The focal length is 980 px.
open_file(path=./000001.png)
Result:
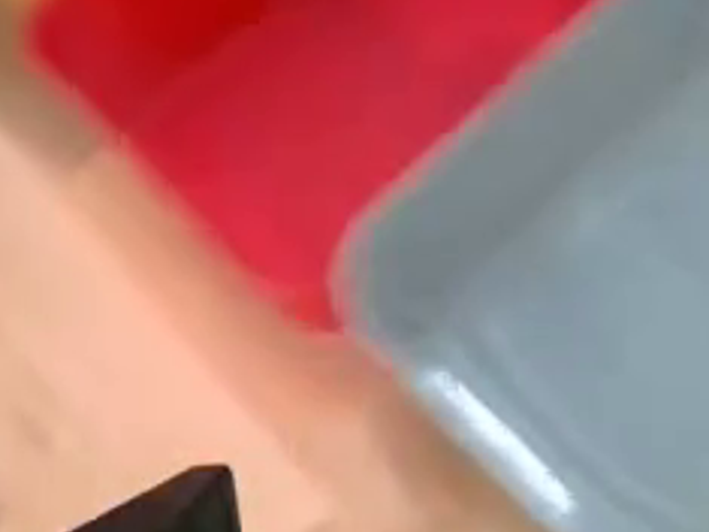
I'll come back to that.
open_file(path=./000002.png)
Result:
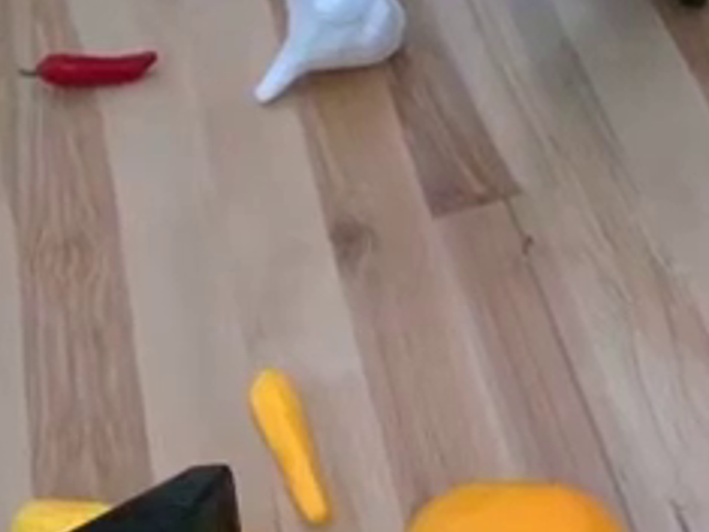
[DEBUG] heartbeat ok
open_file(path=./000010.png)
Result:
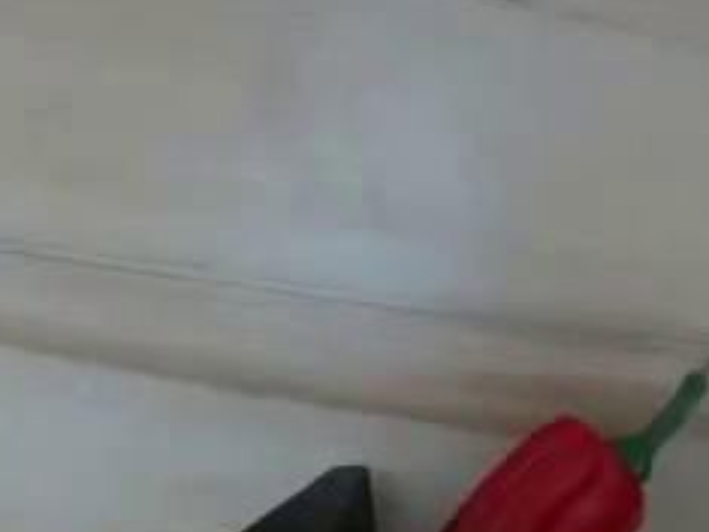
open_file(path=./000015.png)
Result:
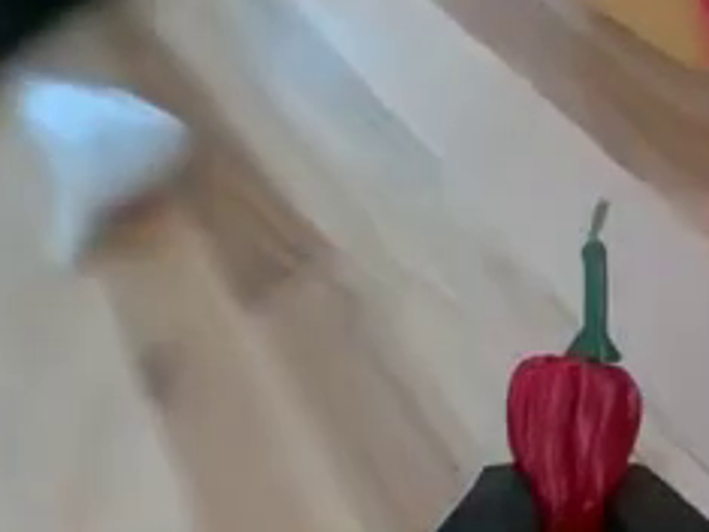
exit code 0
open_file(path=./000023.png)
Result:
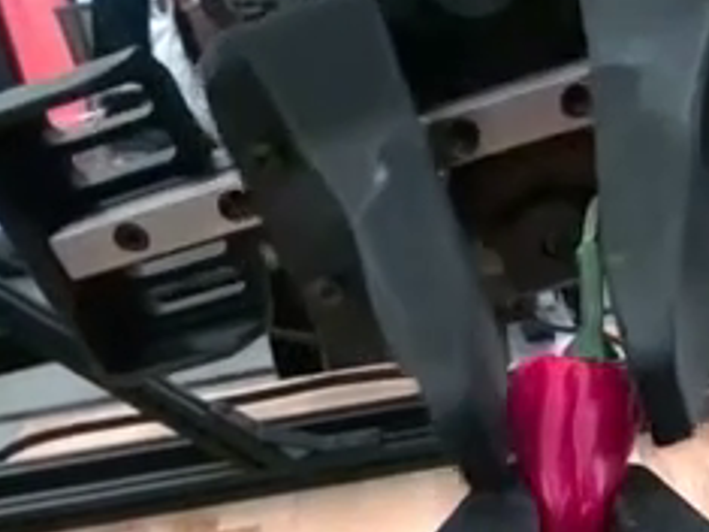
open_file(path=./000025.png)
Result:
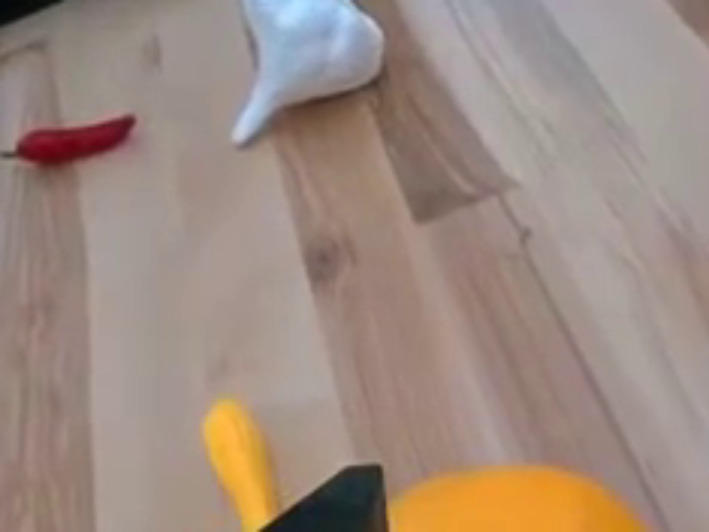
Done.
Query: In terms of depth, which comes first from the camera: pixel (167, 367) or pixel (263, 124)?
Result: Pixel (167, 367)
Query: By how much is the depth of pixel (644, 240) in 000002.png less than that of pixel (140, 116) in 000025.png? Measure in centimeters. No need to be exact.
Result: 9 centimetres
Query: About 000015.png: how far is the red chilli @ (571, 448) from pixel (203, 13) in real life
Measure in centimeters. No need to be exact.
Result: 44 centimetres
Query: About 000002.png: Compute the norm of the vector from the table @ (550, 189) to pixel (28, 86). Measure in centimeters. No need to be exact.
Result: 26 centimetres
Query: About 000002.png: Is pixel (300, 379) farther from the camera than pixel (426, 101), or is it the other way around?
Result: Pixel (426, 101)
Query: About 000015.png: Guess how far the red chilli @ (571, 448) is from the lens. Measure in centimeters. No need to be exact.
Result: 10 centimetres
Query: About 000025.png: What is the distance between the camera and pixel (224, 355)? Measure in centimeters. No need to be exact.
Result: 35 centimetres
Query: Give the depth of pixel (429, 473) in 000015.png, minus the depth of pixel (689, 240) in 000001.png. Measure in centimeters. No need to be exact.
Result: -4 centimetres
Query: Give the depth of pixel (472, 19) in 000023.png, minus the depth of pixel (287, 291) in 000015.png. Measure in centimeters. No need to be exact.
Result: -19 centimetres
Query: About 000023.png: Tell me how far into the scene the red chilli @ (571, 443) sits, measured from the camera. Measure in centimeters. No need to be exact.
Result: 10 centimetres
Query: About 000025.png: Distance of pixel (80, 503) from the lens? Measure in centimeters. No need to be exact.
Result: 33 centimetres
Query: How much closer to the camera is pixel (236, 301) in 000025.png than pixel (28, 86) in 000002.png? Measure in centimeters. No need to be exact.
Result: 14 centimetres
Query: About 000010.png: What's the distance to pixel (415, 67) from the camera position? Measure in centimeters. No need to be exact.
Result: 12 centimetres
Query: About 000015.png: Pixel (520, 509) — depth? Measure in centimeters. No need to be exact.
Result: 9 centimetres
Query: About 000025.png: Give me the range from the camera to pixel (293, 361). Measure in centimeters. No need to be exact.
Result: 34 centimetres
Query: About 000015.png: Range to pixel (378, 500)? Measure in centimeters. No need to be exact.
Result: 28 centimetres
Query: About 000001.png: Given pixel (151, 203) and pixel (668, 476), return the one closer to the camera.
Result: Pixel (668, 476)
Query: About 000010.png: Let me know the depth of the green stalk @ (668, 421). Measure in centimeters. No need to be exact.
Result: 10 centimetres
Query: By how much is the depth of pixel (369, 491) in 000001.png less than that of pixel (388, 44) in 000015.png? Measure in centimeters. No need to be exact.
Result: 11 centimetres
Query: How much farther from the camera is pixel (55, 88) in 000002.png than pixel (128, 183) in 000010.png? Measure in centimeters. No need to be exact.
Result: 38 centimetres
